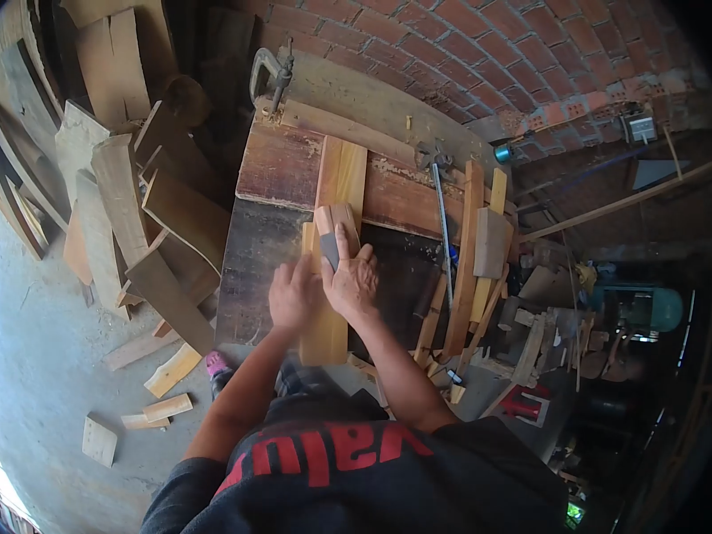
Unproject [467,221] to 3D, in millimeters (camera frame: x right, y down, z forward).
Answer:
(300, -120, 686)

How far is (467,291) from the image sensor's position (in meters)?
0.679

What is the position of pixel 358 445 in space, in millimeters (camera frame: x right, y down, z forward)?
(6, 171, 224)

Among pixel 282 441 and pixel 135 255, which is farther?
pixel 135 255

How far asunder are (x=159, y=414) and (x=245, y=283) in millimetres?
1080

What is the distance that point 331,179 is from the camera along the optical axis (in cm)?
51.7

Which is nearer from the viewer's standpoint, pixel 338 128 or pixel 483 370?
pixel 338 128

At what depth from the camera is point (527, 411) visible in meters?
1.788

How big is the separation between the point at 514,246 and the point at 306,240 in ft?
2.445

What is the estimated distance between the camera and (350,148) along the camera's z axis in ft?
1.741

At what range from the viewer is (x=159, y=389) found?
3.100ft

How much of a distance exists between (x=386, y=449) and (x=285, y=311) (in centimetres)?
30.7

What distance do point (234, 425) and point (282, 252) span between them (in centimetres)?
32.8

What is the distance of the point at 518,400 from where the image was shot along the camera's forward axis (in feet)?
6.231

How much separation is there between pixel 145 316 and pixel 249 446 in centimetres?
111.2

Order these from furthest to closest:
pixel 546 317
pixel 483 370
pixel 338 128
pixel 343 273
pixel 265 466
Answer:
pixel 483 370
pixel 546 317
pixel 338 128
pixel 343 273
pixel 265 466

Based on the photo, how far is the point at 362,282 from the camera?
45.0cm

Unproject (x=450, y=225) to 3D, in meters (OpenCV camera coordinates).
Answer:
(0.248, -0.107, 0.683)

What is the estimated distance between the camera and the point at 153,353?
0.937m

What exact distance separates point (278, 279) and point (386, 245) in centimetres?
26.9

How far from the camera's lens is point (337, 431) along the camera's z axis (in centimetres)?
23.5

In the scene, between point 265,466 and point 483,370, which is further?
point 483,370

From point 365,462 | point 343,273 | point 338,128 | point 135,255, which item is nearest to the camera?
point 365,462
